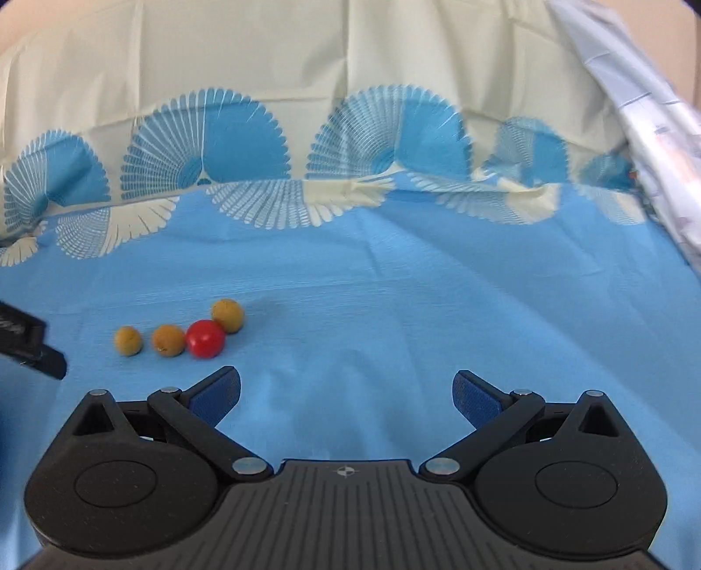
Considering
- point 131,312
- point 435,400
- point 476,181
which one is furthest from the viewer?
point 476,181

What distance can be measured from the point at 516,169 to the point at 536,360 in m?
0.410

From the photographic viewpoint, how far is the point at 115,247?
0.352 m

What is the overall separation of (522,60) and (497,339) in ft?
1.760

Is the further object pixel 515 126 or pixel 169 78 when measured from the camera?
pixel 515 126

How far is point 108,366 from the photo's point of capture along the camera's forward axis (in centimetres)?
22.1

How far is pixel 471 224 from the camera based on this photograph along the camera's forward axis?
391 mm

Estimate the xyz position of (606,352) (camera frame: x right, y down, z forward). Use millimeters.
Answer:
(244, 55, 234)

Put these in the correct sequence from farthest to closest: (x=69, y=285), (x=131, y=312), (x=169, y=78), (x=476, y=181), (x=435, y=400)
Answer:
1. (x=476, y=181)
2. (x=169, y=78)
3. (x=69, y=285)
4. (x=131, y=312)
5. (x=435, y=400)

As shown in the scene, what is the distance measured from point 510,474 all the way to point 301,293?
0.255 m

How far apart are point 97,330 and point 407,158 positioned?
0.473 metres

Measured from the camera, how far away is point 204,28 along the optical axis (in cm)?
32.4

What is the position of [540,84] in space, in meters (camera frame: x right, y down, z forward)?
(0.372, -0.401, 0.451)

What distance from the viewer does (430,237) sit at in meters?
0.341

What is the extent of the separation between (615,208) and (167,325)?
706mm

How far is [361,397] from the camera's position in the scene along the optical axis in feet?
0.699

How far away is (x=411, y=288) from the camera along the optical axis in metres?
0.300

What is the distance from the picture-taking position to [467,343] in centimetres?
24.9

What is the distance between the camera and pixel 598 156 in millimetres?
529

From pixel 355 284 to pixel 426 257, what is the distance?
3.01 inches

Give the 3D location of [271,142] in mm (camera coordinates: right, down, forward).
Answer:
(-110, -221, 435)

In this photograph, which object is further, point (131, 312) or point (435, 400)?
point (131, 312)
